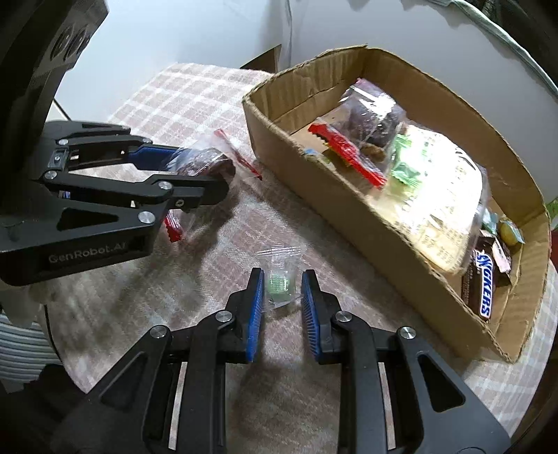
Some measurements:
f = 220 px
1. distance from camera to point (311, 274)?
Roughly 11.3 centimetres.
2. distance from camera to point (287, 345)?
Roughly 12.0 centimetres.
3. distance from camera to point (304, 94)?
Roughly 15.5 centimetres.
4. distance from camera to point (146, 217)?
Roughly 7.3 centimetres.
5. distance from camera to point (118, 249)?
Roughly 6.2 centimetres.
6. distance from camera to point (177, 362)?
Roughly 6.1 centimetres.
